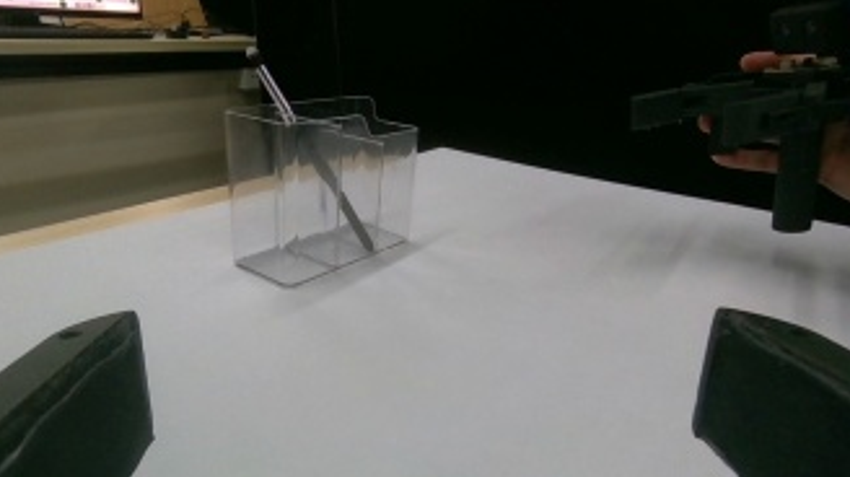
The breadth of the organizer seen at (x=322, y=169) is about 0.130 metres.
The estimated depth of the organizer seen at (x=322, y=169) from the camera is 0.338 metres.
